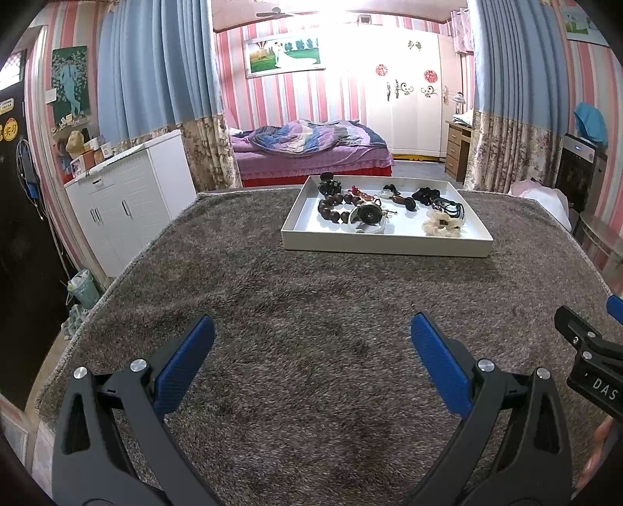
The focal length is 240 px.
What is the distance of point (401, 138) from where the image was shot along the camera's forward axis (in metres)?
3.251

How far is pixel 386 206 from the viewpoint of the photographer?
1.521ft

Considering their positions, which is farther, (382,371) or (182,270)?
(182,270)

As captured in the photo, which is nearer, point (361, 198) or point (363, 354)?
point (363, 354)

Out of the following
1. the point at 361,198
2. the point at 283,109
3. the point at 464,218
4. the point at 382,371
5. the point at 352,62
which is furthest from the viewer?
the point at 283,109

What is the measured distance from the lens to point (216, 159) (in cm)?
148.2

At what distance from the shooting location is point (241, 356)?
8.71 inches

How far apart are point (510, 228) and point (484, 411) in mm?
499

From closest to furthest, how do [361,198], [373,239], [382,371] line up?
1. [382,371]
2. [373,239]
3. [361,198]

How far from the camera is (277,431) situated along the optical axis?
6.21 inches

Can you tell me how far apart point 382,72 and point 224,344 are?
3.805 meters

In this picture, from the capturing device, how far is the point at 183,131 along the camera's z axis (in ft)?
4.368

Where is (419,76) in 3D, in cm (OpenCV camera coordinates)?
(159.8, -255.5, 262.7)

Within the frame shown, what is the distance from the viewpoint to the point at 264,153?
2.209 meters

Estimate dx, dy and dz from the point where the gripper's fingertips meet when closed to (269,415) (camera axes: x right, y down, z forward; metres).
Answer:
(-0.036, 0.110, 0.039)

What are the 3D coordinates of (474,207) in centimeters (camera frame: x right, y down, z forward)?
(36.8, -9.3, 44.8)

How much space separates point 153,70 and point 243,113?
2937 mm

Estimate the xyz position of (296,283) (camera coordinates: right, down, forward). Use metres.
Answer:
(-0.020, 0.045, 0.306)

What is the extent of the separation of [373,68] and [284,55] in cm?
152.4

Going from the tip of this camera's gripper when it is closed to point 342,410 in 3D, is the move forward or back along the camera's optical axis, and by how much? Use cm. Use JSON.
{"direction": "forward", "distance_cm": 4.0}

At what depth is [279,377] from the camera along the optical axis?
202mm

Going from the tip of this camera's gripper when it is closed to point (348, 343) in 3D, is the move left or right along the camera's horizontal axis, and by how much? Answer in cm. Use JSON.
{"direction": "right", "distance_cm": 3.7}

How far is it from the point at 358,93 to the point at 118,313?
4116 millimetres

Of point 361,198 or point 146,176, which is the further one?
point 146,176

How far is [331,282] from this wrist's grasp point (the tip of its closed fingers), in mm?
173

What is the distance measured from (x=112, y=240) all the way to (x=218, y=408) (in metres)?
1.618

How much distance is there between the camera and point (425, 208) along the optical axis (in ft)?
1.465
